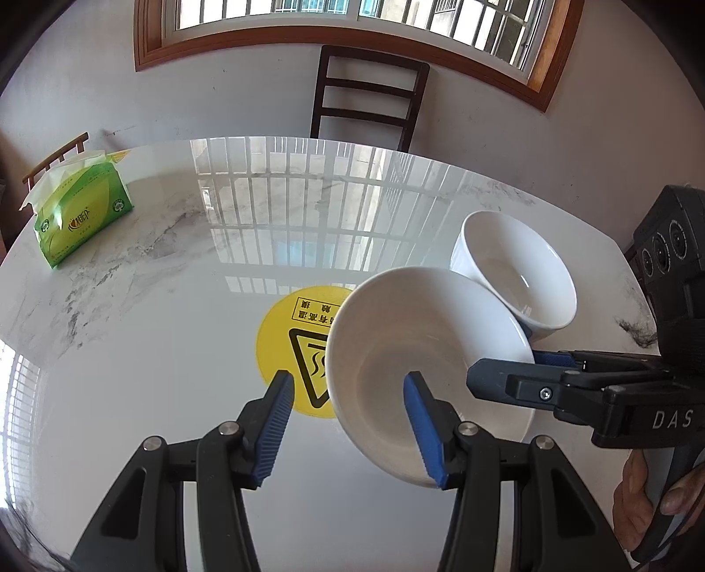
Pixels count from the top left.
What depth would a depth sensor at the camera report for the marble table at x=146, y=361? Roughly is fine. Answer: 15 cm.
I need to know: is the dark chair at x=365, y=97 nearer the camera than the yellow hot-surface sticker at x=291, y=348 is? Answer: No.
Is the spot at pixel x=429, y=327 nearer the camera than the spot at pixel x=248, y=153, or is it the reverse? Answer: The spot at pixel x=429, y=327.
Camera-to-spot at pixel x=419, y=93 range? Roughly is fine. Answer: 65 cm.
